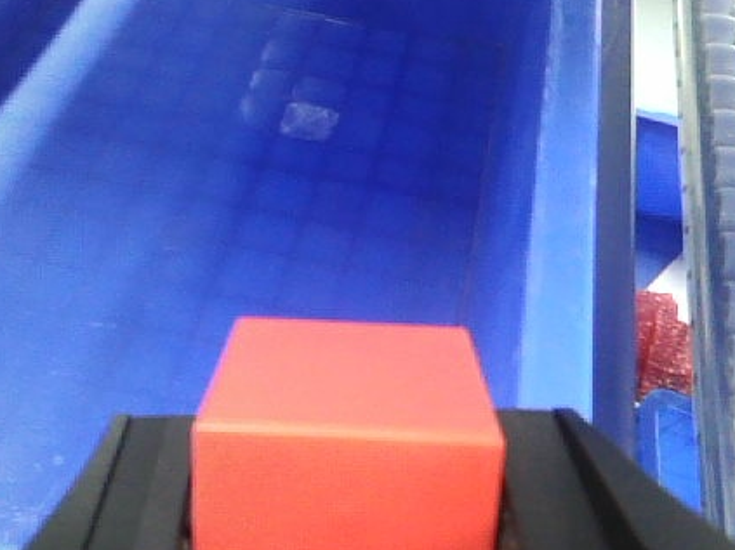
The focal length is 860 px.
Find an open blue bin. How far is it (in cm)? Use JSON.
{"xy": [548, 110], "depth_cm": 27.3}
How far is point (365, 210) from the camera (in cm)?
46.5
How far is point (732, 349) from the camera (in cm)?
41.6
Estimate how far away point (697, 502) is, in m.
0.46
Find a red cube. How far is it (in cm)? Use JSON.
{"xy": [348, 500], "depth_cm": 9.1}
